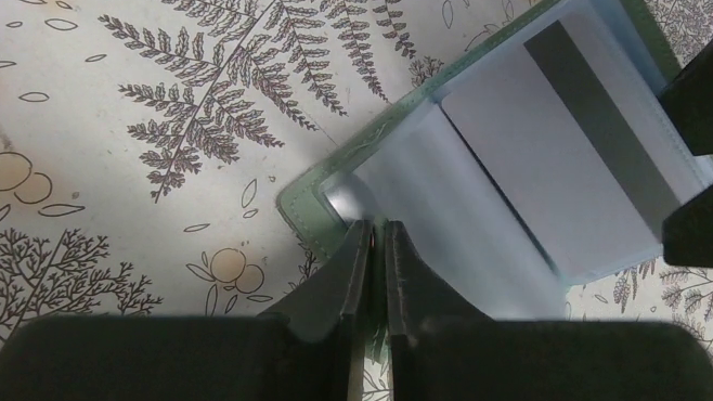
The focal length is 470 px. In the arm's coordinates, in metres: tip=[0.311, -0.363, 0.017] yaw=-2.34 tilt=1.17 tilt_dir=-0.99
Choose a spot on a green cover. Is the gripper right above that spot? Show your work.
Green cover: at (308, 214)
Going straight down, the gripper lands at: (366, 232)
Error right in the image ≈ -0.021 m
Error up in the image ≈ 0.005 m
Image right, in the arm's axes = (cos(yaw), sin(yaw)) = (cos(-2.34), sin(-2.34)) = (-0.696, -0.718)
Image up, in the arm's axes = (-sin(yaw), cos(yaw)) = (0.718, -0.696)
Move = error right · image right + error up · image up = -0.021 · (-0.696, -0.718) + 0.005 · (0.718, -0.696) = (0.018, 0.012) m
Goal = tip + move = (0.311, -0.363) + (0.018, 0.012) = (0.329, -0.351) m
Length of the move = √(0.018² + 0.012²) = 0.022 m
Lined up (within 0.02 m)? 0.022 ≥ 0.02, so no
